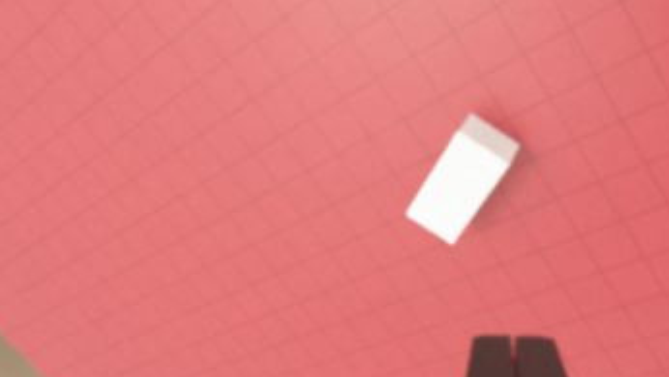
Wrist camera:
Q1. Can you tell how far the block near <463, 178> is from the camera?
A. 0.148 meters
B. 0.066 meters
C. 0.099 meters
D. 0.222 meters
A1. D. 0.222 meters

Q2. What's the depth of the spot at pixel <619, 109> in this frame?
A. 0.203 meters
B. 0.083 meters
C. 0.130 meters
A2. A. 0.203 meters

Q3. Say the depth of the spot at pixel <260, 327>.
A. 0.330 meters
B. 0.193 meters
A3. A. 0.330 meters

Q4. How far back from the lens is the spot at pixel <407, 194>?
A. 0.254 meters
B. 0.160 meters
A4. A. 0.254 meters

